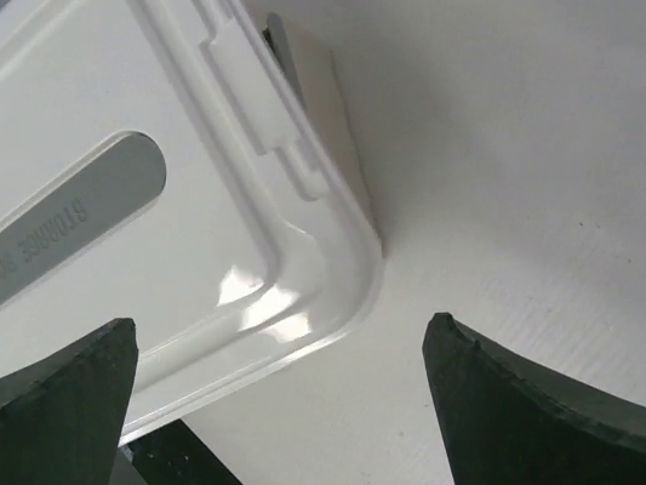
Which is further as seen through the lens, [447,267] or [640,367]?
[447,267]

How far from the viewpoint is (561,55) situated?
285 mm

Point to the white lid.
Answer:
[135, 113]

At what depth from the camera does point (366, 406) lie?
394 mm

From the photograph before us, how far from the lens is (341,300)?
20.0 centimetres

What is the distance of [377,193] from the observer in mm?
357

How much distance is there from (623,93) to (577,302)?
0.111 m

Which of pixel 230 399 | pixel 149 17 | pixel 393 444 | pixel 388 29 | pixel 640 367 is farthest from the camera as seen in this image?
pixel 230 399

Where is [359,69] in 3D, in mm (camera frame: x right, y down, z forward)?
(22, -113, 348)

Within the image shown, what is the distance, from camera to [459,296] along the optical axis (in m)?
0.338

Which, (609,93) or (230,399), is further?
(230,399)

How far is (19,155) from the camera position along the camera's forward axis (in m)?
0.250

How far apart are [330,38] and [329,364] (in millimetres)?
238

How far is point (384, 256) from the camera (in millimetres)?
363

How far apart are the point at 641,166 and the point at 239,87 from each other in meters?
0.205

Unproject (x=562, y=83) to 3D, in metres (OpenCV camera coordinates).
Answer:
(0.125, -0.084, 0.287)

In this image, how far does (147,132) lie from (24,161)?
2.98 inches

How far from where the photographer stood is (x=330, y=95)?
33.4cm

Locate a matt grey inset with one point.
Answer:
(49, 234)
